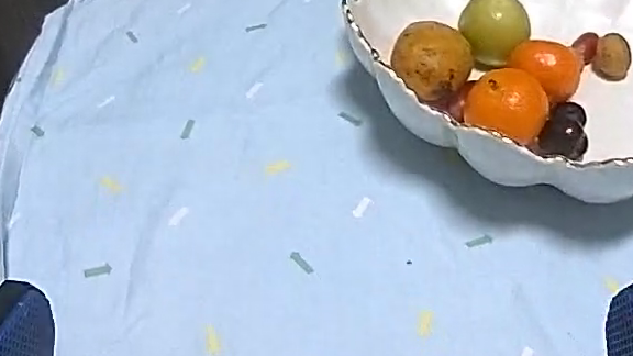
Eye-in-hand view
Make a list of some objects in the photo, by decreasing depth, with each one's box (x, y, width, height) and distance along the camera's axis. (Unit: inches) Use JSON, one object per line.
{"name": "brown yellow fruit", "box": [390, 21, 83, 87], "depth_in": 14.7}
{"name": "orange fruit", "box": [508, 38, 74, 65], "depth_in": 14.6}
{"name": "dark red grape", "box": [535, 115, 52, 45], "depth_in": 13.7}
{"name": "orange fruit", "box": [463, 68, 88, 77], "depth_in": 13.6}

